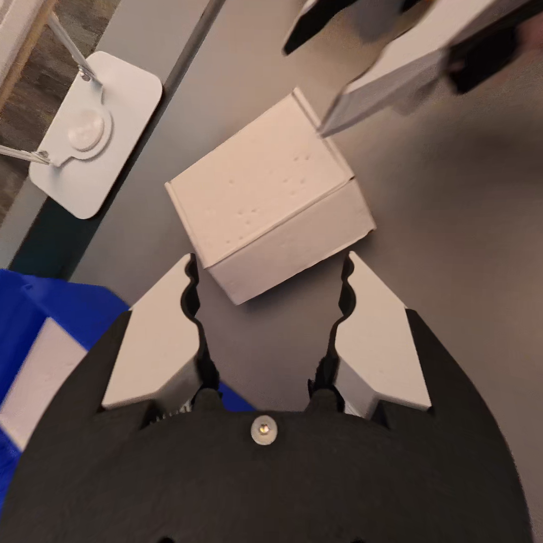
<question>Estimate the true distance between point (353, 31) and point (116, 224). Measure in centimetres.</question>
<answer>approx. 37.2 cm</answer>
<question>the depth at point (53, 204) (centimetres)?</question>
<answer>approx. 34.9 cm</answer>
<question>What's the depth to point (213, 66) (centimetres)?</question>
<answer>approx. 29.5 cm</answer>
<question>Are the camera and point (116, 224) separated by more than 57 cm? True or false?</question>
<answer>false</answer>
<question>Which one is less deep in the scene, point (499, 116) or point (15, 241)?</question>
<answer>point (499, 116)</answer>
